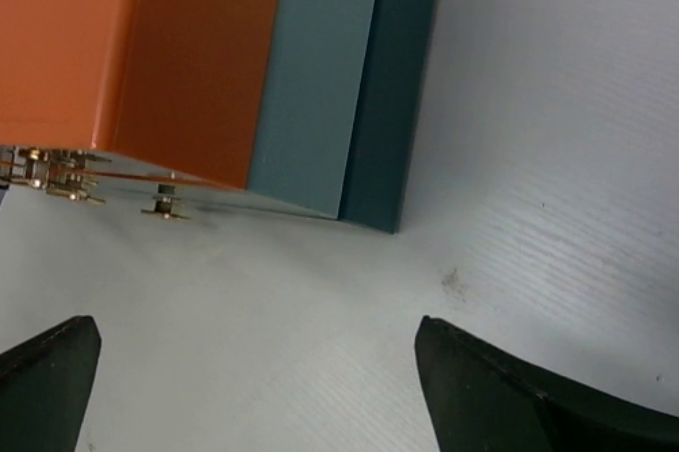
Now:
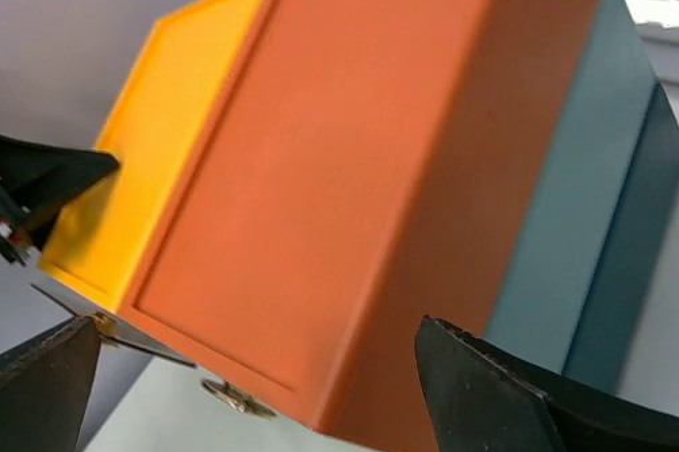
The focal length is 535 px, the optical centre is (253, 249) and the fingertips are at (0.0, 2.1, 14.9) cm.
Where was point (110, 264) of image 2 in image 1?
out of view
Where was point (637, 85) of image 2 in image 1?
out of view
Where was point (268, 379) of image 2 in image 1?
[45, 123]
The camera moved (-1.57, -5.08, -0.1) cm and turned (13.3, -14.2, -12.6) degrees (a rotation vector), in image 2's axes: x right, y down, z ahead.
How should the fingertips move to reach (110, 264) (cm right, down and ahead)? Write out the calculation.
In image 1: out of view, so can't triangulate
Depth ≈ 31.2 cm
Right of the camera = (x − centre x) × depth / focal length = (110 − 253) × 31.2 / 535 = -8.3 cm
Down from the camera = (y − centre y) × depth / focal length = (264 − 249) × 31.2 / 535 = 0.9 cm
Offset = (right, down, depth) − fingertips = (-8.3, 0.9, 31.2) − (0.0, 2.1, 14.9) = (-8.3, -1.2, 16.3) cm
Between the fingers? no
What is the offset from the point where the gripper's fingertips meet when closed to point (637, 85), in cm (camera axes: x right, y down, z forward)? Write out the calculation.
In image 1: out of view, so can't triangulate
Depth ≈ 27.2 cm
Right of the camera ≈ 19.9 cm
Down from the camera ≈ -8.5 cm
Offset = (right, down, depth) − fingertips = (19.9, -8.5, 27.2) − (0.0, 2.1, 14.9) = (19.9, -10.6, 12.3) cm
Between the fingers? no
